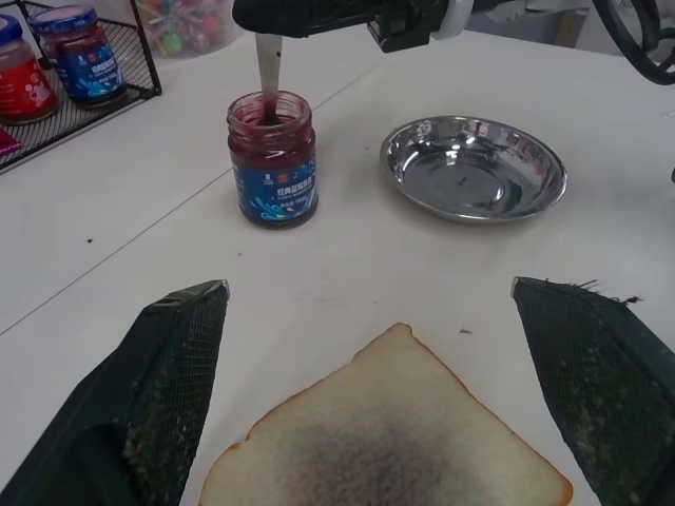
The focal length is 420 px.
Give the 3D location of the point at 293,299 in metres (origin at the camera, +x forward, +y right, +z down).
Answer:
(0.251, -0.026, 0.026)

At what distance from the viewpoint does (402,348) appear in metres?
0.22

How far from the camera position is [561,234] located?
294mm

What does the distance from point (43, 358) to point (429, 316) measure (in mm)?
214

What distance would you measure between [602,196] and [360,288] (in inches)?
8.57

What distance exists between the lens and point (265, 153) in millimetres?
251

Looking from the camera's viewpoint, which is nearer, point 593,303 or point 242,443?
point 593,303

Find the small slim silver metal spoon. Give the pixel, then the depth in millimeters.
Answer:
(268, 70), 245 millimeters

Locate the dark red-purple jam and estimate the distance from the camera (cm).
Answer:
(273, 111), 26.7 cm

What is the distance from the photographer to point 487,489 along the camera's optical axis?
16.8 cm

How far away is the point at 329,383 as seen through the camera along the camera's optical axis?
0.20 metres

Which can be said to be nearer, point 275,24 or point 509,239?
point 275,24

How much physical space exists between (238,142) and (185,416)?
0.678 ft

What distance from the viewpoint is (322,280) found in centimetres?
26.1

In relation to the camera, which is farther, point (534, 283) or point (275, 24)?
point (275, 24)

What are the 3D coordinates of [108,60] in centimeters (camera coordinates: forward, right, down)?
(40.1, -22.4, -19.1)

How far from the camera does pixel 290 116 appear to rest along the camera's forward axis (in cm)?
26.7

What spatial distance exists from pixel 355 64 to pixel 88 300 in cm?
40.3

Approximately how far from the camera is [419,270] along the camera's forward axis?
0.881 ft
